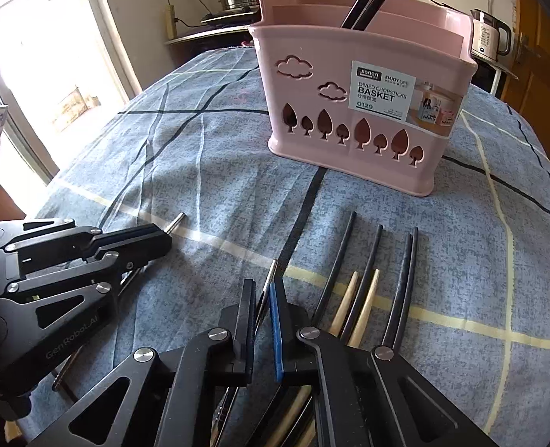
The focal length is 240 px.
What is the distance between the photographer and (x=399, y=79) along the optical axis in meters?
0.10

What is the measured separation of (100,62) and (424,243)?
1550mm

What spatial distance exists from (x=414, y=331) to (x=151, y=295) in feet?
0.51

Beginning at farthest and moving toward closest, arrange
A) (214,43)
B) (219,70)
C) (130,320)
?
(214,43) > (219,70) > (130,320)

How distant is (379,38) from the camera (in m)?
0.09

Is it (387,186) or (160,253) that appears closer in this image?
(160,253)

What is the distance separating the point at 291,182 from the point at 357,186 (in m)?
0.05

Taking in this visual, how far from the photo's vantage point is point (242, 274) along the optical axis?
0.14m

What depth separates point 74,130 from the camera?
7.105 feet

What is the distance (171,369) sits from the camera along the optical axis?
2.38 inches

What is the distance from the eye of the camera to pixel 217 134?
0.22m

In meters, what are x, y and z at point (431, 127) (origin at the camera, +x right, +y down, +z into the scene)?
(0.098, -0.059, 0.115)

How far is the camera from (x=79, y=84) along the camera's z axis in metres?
2.12

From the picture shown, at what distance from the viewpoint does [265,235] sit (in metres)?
0.15

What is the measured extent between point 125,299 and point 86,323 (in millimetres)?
65

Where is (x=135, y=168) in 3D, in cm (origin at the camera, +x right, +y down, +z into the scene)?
(-13.9, -5.6, 20.5)

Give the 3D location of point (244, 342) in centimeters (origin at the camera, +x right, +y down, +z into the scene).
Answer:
(-1.0, 4.0, 7.4)

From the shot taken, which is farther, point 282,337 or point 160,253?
point 160,253

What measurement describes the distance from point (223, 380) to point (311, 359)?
29mm

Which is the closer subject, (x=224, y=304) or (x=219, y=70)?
(x=224, y=304)

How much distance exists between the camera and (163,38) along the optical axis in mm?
938

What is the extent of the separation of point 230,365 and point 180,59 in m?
1.58

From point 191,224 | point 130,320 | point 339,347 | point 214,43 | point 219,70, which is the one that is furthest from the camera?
point 214,43
